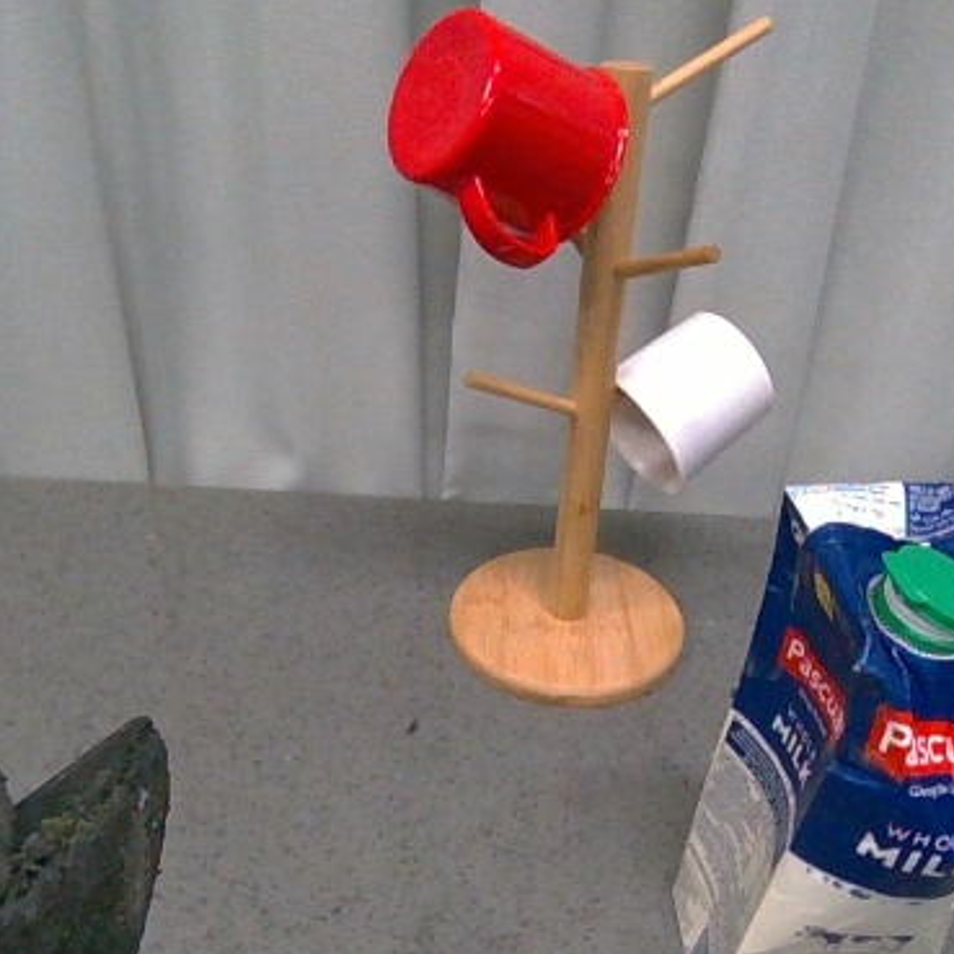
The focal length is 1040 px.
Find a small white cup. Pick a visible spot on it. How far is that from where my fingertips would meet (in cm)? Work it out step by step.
Where the fingertips would meet: pixel (598, 758), depth ~ 10.2 cm
Small white cup: pixel (691, 399), depth ~ 49.7 cm
Forward = object depth - fingertip depth = 49.7 - 10.2 = 39.5 cm
Right of the fingertips ~ 8.5 cm
Down from the fingertips ~ -10.1 cm
Total distance = sqrt(forward**2 + right**2 + down**2) = sqrt(39.5**2 + 8.5**2 + (-10.1)**2) = 41.6 cm
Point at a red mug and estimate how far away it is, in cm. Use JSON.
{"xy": [510, 115], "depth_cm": 37.3}
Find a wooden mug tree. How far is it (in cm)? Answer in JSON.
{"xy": [575, 583], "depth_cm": 56.2}
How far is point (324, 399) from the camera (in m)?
0.661
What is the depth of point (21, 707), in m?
0.508
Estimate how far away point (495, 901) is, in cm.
42.9
